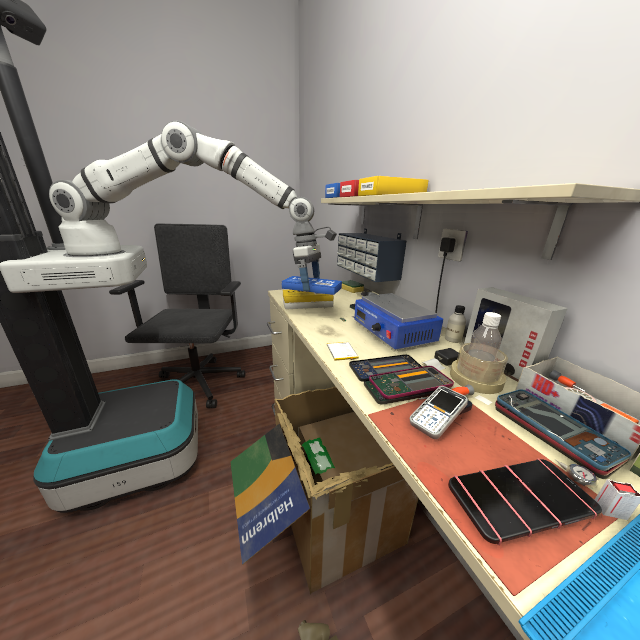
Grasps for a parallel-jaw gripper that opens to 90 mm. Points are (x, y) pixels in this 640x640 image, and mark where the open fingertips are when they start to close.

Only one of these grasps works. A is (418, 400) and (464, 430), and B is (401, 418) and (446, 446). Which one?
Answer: A

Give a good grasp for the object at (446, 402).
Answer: [[418, 404], [459, 429]]

